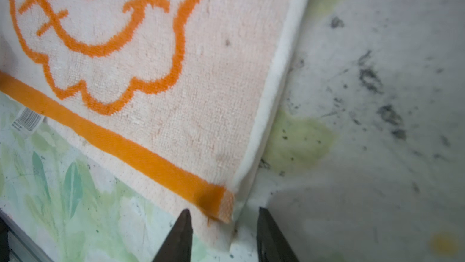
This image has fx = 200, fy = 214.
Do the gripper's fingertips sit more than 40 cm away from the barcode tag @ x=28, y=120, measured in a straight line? nope
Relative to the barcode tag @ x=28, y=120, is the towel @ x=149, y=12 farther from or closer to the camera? closer
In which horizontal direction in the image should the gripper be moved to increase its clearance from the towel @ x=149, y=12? right
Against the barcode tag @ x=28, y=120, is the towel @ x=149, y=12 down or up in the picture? up
